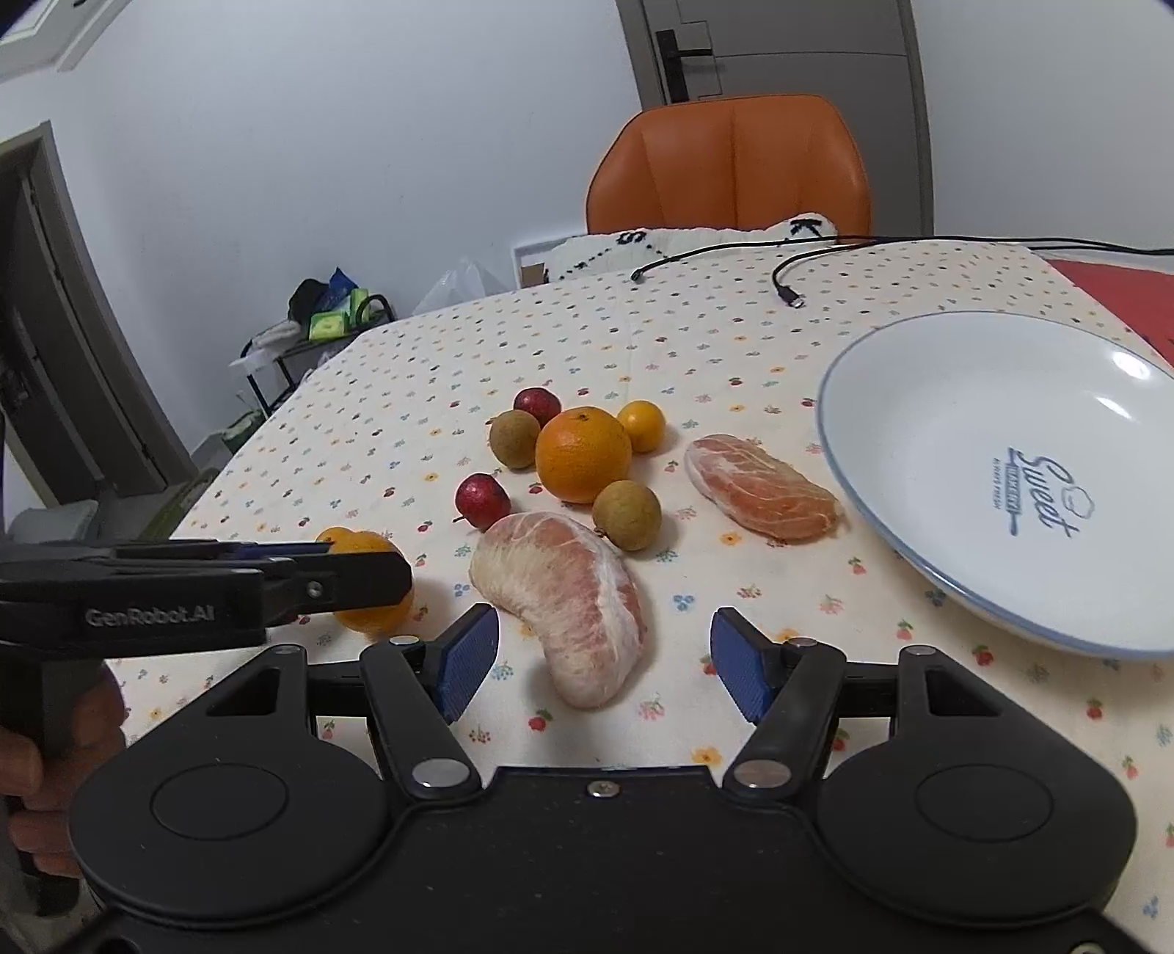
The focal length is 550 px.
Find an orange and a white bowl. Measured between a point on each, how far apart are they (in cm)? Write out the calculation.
Orange: at (585, 448), depth ≈ 22.0 cm
White bowl: at (1004, 448), depth ≈ 19.4 cm
Gap in the image plane ≈ 18.4 cm
Depth gap = 22.0 - 19.4 = 2.6 cm
Distance = √(gap in the image plane² + depth gap²) = √(18.4² + 2.6²) = 18.6 cm
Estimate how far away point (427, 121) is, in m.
1.390
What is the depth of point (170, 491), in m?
2.185
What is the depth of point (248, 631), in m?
0.112
